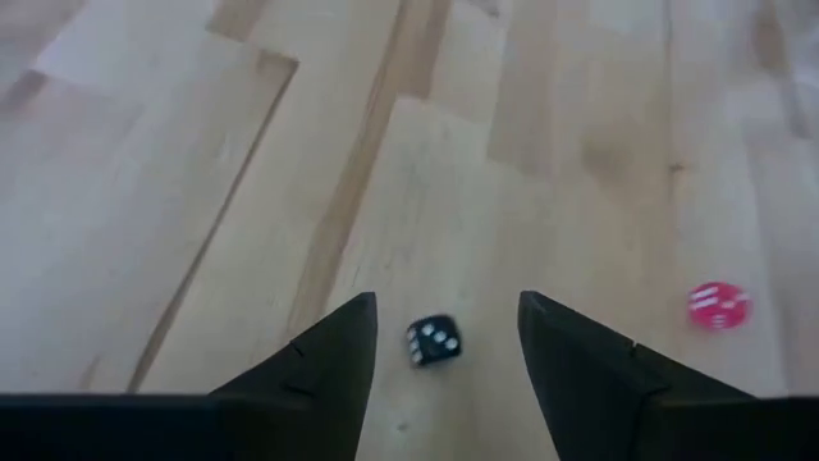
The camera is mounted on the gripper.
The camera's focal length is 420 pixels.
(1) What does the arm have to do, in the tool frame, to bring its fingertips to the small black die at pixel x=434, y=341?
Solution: The gripper should go 3 mm left, 21 mm down and 15 mm forward.
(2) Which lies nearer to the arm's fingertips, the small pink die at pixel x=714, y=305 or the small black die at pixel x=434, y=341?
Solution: My pick is the small black die.
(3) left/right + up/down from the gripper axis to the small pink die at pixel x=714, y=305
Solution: The in-plane displacement from the gripper axis to the small pink die at pixel x=714, y=305 amounts to 107 mm right and 25 mm down.
